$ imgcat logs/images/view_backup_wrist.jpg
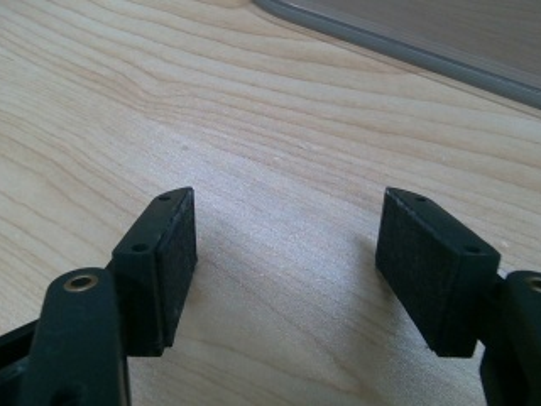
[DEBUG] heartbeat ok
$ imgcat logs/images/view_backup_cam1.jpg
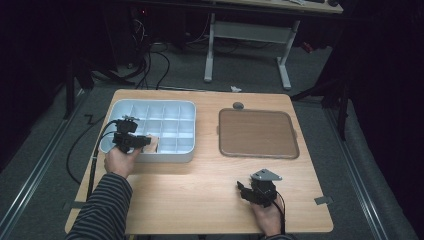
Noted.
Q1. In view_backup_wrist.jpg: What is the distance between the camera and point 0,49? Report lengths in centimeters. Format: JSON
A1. {"estimate_cm": 15.0}

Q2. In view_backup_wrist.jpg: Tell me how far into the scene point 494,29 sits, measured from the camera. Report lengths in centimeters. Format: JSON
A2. {"estimate_cm": 16.0}

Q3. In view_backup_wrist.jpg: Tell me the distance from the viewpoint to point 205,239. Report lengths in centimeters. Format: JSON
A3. {"estimate_cm": 11.0}

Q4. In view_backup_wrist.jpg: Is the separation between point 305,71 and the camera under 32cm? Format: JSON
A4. {"estimate": true}

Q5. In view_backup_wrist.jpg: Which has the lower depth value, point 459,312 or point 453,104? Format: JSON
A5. {"estimate": "point 459,312"}

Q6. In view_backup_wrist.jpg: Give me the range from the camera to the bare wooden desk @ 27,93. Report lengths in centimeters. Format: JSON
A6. {"estimate_cm": 13.8}

